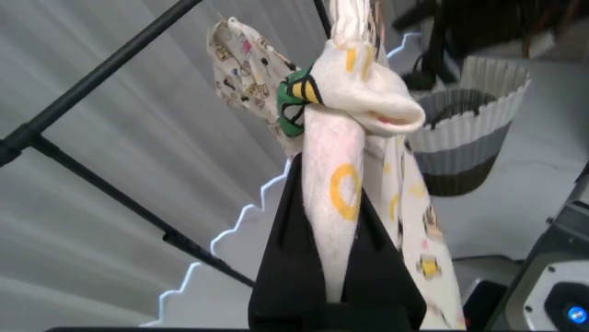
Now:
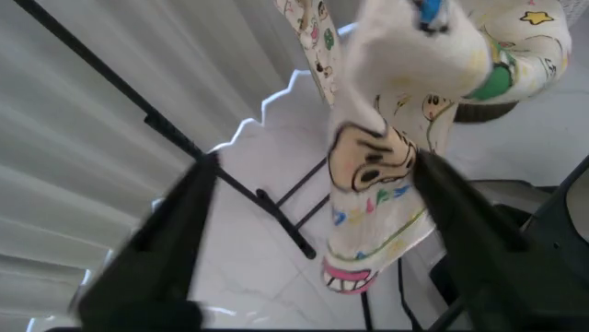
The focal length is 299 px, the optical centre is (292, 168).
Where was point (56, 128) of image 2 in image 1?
[74, 238]
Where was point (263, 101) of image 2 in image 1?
[262, 187]
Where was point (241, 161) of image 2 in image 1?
[245, 247]
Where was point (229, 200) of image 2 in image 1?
[236, 288]
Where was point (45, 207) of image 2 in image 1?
[57, 315]
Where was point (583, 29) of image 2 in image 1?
[528, 108]
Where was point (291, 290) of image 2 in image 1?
out of view
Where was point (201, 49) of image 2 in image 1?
[203, 151]
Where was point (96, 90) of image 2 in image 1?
[111, 199]
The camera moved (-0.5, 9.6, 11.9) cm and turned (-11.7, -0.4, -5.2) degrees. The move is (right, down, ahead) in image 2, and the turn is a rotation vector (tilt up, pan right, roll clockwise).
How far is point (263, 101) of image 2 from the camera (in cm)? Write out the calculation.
Same point in image 1: (262, 187)
Lens distortion: small
Without the rotation = (262, 187) rotated by (11.7, 0.4, 5.2) degrees = (265, 123)
Shift in y = 123 − 101 = 22 px
Pixels from centre = 123 − 168 = -45 px
Depth = (focal length × move down − pixels from centre × move ahead) ÷ shift = (299 × 9.6 − (-45) × 11.9) ÷ 22 = (2870.4 − (-535.5)) ÷ 22 = 3405.9 ÷ 22 = 154.8 cm
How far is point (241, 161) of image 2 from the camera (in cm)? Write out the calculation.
Same point in image 1: (245, 247)
Lens distortion: small
Without the rotation = (245, 247) rotated by (11.7, 0.4, 5.2) degrees = (245, 180)
Shift in y = 180 − 161 = 19 px
Pixels from centre = 180 − 168 = 12 px
Depth = (focal length × move down − pixels from centre × move ahead) ÷ shift = (299 × 9.6 − 12 × 11.9) ÷ 19 = (2870.4 − 142.8) ÷ 19 = 2727.6 ÷ 19 = 143.6 cm
